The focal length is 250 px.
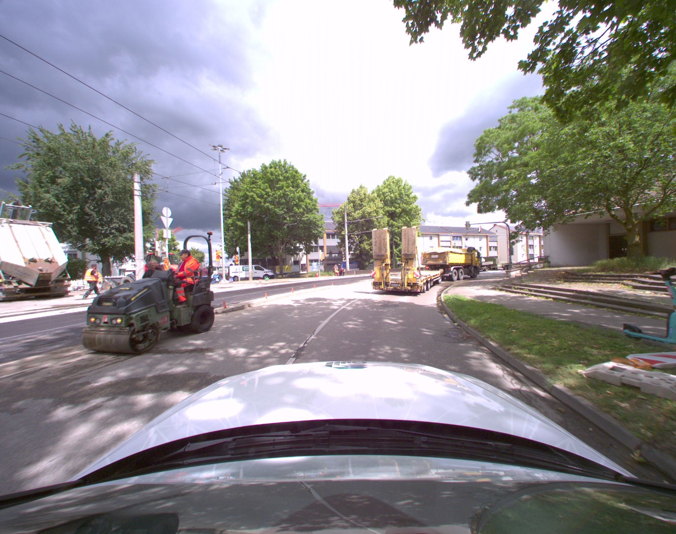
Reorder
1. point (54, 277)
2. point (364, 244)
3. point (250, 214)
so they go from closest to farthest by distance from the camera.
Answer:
1. point (54, 277)
2. point (250, 214)
3. point (364, 244)

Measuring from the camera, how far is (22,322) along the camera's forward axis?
727 cm

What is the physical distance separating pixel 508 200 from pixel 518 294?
14.1 metres

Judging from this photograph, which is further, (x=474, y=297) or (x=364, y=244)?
(x=364, y=244)

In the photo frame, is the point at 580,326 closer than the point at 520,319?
Yes

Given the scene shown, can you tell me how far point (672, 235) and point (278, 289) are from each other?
29506 mm

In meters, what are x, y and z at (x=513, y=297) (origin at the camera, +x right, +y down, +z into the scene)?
(6.71, 1.24, 9.96)

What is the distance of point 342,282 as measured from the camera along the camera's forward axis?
76.7ft

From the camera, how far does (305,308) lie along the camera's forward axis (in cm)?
922

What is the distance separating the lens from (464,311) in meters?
7.18

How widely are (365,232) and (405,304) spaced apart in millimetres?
31687

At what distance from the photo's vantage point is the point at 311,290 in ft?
49.9

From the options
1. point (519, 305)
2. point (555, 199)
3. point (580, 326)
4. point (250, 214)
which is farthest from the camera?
point (250, 214)

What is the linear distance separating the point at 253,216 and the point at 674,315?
32278mm

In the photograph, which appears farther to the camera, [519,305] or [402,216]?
[402,216]

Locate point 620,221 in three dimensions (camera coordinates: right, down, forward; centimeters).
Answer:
(1436, -226, 1310)

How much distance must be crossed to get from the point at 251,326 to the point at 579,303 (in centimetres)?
992

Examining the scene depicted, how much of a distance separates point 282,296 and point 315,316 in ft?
16.3

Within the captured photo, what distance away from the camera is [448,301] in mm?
9634

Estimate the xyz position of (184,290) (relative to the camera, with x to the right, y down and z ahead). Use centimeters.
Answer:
(-365, 56, 582)

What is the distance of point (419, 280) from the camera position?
41.9ft

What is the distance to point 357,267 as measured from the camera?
42991mm

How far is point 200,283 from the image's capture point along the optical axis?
6101mm
